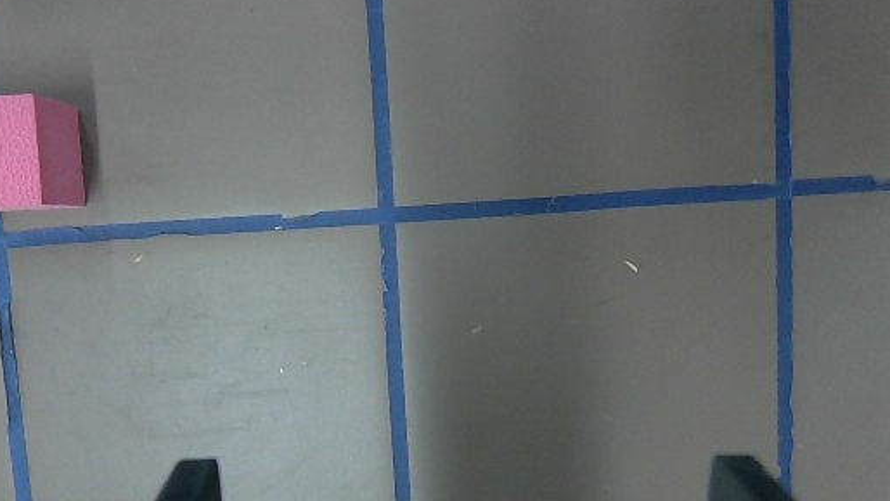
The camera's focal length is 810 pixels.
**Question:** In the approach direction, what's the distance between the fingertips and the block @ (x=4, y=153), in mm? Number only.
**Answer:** 280

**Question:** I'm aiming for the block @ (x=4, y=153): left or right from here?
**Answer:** left

